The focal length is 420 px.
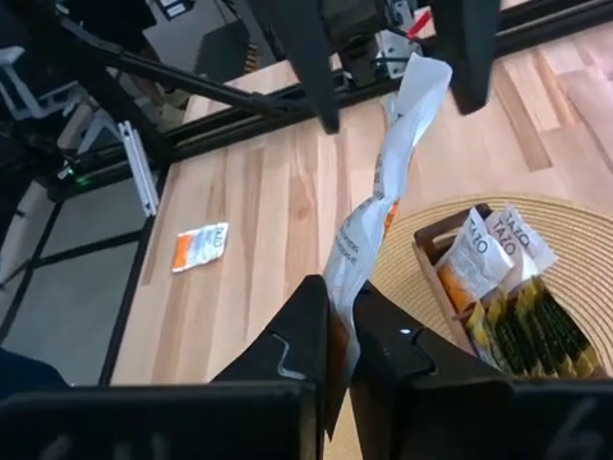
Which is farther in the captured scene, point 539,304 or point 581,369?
point 539,304

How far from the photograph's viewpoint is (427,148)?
51.7 cm

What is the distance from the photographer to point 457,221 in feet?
1.225

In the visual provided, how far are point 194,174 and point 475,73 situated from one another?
2.036 ft

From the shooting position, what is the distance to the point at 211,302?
0.515 m

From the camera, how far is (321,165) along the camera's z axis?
573mm

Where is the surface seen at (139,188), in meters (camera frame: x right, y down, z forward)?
(-0.267, -0.066, 0.659)

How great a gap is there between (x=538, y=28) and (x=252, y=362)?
63.2 cm

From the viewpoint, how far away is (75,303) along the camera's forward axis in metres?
1.946

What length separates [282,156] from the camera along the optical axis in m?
0.616

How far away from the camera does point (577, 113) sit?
1.512 ft

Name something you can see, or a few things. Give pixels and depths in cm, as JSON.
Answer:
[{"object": "white tea sachet", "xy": [386, 180], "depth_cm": 9.4}]

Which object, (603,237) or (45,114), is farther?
(45,114)

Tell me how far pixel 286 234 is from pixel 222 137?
247 mm

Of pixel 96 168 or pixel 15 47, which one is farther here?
pixel 15 47

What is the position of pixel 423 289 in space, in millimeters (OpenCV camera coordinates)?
(116, 59, 415)

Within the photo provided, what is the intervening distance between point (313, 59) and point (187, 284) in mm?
486

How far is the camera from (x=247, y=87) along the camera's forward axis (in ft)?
2.480
